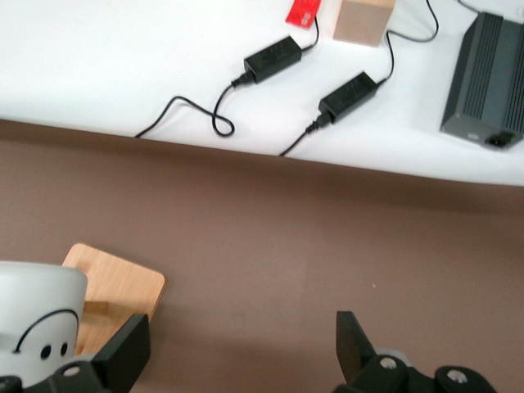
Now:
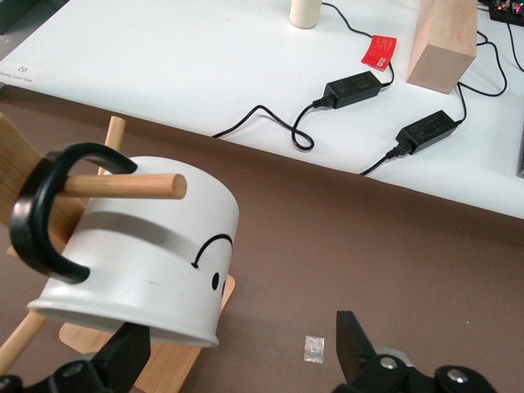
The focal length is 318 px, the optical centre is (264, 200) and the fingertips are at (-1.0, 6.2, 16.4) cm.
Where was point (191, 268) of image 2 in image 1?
[12, 355]
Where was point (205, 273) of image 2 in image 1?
[30, 352]
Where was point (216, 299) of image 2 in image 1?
[51, 364]
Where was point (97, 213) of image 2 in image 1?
out of view
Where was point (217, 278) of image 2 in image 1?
[48, 349]
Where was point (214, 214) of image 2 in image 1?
[35, 303]
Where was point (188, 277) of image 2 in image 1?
[9, 363]
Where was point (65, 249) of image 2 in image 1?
out of view
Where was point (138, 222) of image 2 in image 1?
out of view
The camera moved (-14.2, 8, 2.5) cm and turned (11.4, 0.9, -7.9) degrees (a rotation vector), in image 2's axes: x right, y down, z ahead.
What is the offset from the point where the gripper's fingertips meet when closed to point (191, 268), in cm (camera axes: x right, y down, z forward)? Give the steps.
Match in image 1: (12, 355)
Lens distortion: small
With the camera's turn undone = (12, 355) rotated by (-11.4, -0.9, 7.9) degrees = (-53, 402)
Parallax in x = -53 - 191 = -244 px
Pixels from centre = -53 - 264 = -317 px
Depth = (focal length * move right - pixels from centre * move ahead) / parallax = (318 * (-14.2) - (-317) * 2.5) / (-244) = (-4515.6 - (-792.5)) / (-244) = -3723.1 / (-244) = 15.3 cm
Right of the camera = (x - centre x) * depth / focal length = (191 - 264) * 15.3 / 318 = -3.5 cm
Down from the camera = (y - centre y) * depth / focal length = (268 - 200) * 15.3 / 318 = 3.3 cm
Offset = (right, down, depth) - fingertips = (-3.5, 3.3, 15.3) - (-1.0, 6.2, 16.4) = (-2.5, -2.9, -1.1) cm
Between the fingers? no
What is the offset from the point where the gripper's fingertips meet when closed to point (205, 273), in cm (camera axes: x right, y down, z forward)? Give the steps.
Match in image 1: (30, 352)
Lens distortion: small
With the camera's turn undone = (30, 352) rotated by (-11.4, -0.9, 7.9) degrees = (-32, 401)
Parallax in x = -32 - 205 = -237 px
Pixels from centre = -32 - 264 = -296 px
Depth = (focal length * move right - pixels from centre * move ahead) / parallax = (318 * (-14.2) - (-296) * 2.5) / (-237) = (-4515.6 - (-740)) / (-237) = -3775.6 / (-237) = 15.9 cm
Right of the camera = (x - centre x) * depth / focal length = (205 - 264) * 15.9 / 318 = -3.0 cm
Down from the camera = (y - centre y) * depth / focal length = (273 - 200) * 15.9 / 318 = 3.7 cm
Offset = (right, down, depth) - fingertips = (-3.0, 3.7, 15.9) - (-1.0, 6.2, 16.4) = (-2.0, -2.5, -0.5) cm
Between the fingers? no
